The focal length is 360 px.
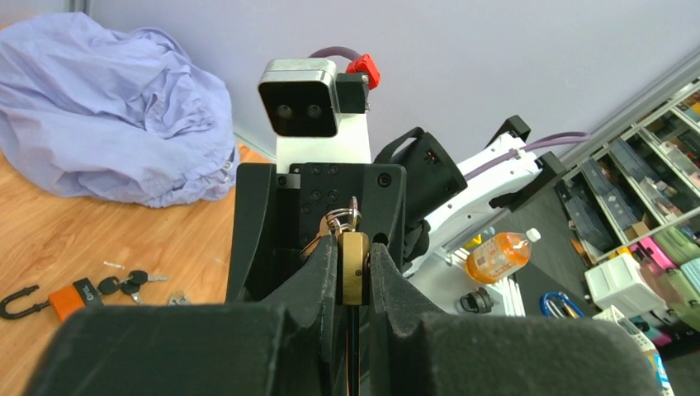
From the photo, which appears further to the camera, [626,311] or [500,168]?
[626,311]

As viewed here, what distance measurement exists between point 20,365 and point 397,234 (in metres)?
0.458

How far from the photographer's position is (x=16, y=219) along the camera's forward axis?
1.505 feet

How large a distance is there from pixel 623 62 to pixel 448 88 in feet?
1.017

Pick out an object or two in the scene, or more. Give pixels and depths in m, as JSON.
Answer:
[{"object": "small brass padlock", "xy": [353, 262], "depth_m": 0.126}, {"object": "orange padlock", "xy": [62, 301], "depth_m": 0.420}]

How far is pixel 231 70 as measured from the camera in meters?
0.778

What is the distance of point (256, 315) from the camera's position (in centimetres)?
3.8

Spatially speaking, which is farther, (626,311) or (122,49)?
(626,311)

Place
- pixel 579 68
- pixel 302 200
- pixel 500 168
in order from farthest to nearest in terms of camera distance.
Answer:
pixel 579 68
pixel 500 168
pixel 302 200

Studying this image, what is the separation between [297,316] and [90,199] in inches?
23.62

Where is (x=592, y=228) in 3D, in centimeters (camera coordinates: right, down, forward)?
(284.0, 31.9, 425.3)

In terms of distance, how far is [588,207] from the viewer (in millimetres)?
4563

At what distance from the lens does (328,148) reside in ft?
0.721

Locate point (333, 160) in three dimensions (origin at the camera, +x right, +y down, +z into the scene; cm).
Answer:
(-1.4, -2.5, 21.9)

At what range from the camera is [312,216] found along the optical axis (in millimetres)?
204

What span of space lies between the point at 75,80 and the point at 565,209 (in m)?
5.306

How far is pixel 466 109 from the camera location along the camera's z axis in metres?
0.742

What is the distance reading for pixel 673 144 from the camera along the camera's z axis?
402.9cm
